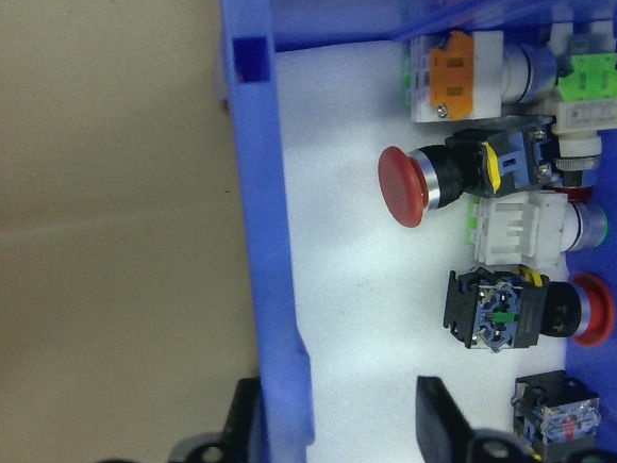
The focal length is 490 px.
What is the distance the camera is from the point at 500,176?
8.53 inches

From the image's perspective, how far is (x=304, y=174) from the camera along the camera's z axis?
24.3 cm

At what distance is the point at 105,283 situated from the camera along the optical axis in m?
0.251

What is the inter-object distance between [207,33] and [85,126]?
0.238ft

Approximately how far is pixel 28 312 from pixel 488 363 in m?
0.253

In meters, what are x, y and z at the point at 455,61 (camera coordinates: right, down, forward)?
(0.063, -0.073, 0.209)

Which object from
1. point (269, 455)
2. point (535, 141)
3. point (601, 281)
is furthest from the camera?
point (601, 281)

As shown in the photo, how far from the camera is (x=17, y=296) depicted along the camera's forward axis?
24.0cm

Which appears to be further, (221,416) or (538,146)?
(221,416)

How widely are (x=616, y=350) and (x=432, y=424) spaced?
0.176 metres

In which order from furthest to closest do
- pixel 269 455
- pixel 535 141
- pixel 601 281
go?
pixel 601 281 > pixel 535 141 > pixel 269 455

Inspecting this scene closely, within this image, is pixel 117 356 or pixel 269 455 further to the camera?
pixel 117 356

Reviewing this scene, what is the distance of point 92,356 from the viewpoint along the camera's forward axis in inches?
10.15

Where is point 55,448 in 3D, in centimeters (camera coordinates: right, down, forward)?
(-13.7, 11.8, 26.6)

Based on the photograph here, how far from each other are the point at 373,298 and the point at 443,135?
0.304ft

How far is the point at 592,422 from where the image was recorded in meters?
0.272

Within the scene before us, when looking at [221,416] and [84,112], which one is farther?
[221,416]

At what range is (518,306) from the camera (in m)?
0.242

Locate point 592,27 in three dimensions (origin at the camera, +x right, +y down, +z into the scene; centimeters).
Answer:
(12.6, -9.1, 21.7)

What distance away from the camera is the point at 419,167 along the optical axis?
8.60 inches

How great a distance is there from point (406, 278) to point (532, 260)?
0.209 ft

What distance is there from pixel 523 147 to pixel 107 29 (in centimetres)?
19.6

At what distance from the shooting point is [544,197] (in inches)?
9.00
